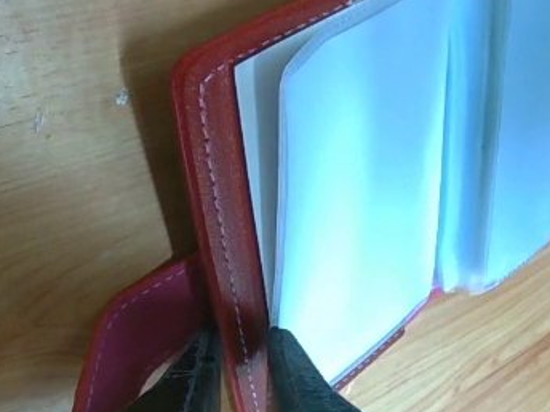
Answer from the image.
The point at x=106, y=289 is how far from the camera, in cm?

I'd estimate 12.6 centimetres.

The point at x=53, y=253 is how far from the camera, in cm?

I'd estimate 11.6 centimetres.

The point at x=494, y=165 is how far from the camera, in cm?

I'd estimate 17.5 centimetres.

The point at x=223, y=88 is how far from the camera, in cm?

I'd estimate 11.4 centimetres.

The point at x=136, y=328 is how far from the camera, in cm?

I'd estimate 12.9 centimetres.

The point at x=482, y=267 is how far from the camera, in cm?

I'd estimate 19.2 centimetres.

